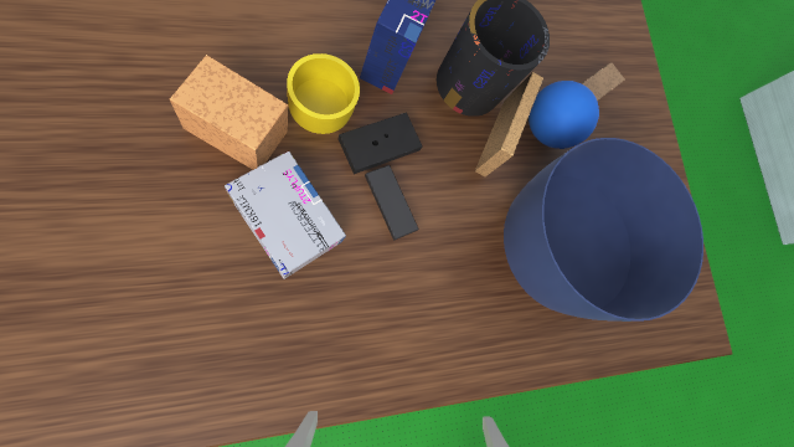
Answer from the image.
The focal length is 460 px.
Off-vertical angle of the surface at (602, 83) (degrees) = 90
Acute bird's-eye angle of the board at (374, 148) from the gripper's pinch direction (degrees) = 27
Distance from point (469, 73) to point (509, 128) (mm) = 61
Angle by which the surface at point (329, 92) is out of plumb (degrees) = 90
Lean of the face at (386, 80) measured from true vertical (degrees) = 0
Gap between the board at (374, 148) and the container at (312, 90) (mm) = 7
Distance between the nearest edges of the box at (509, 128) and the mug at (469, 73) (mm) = 4
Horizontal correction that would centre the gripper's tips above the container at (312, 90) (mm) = 244
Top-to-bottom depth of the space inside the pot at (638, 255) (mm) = 79
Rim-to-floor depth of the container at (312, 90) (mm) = 33
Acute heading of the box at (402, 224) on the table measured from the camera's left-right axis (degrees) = 65
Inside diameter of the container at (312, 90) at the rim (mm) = 55
